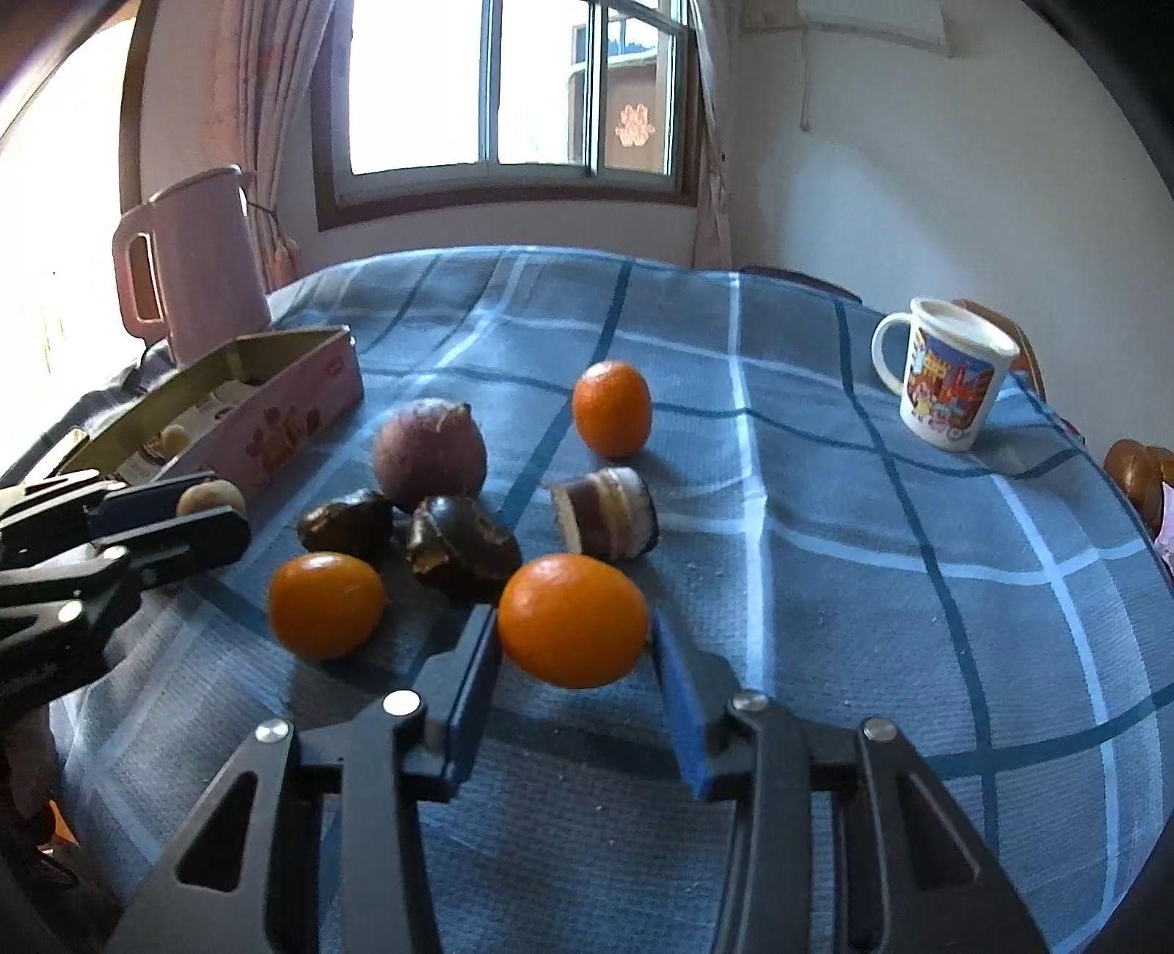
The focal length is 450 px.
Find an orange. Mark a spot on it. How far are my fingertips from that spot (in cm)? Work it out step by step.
Where the fingertips would meet: pixel (577, 626), depth ≈ 12.9 cm
Orange: pixel (572, 621), depth ≈ 10.3 cm
Ahead = object depth − fingertip depth = 10.3 − 12.9 = -2.6 cm
Right of the fingertips ≈ -0.1 cm
Down from the fingertips ≈ -0.9 cm
Distance = √(ahead² + right² + down²) = √((-2.6)² + (-0.1)² + (-0.9)²) = 2.8 cm
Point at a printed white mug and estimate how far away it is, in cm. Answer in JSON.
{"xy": [943, 392], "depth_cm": 23.4}
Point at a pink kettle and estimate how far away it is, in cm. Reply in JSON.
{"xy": [213, 296], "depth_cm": 33.3}
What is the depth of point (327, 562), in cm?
12.6
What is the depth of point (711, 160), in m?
1.76
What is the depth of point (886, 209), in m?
1.45
